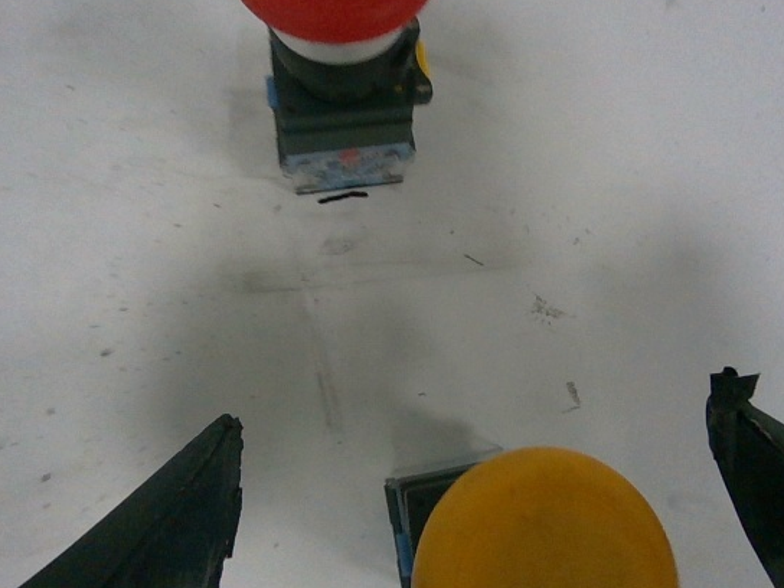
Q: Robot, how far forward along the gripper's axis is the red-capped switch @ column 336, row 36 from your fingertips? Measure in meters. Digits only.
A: 0.035
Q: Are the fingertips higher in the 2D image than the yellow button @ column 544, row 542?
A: Yes
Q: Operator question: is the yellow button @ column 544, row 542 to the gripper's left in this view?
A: No
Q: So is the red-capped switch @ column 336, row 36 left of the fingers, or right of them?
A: left
